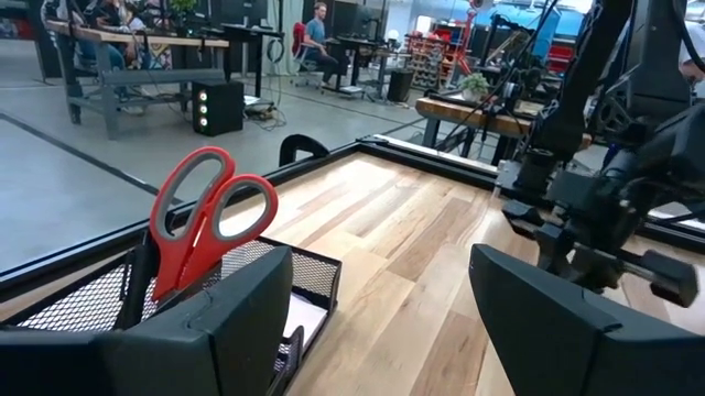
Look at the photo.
* **the spot at [164, 54] depth (from camera):** 3.5 m.
* **the spot at [36, 167] depth (from camera):** 2.4 m.
* **the spot at [316, 365] depth (from camera):** 0.3 m.
* **the spot at [486, 111] depth (from camera):** 1.6 m.
* **the spot at [83, 25] depth (from camera):** 2.8 m.
* **the spot at [101, 143] depth (from camera):** 3.0 m.
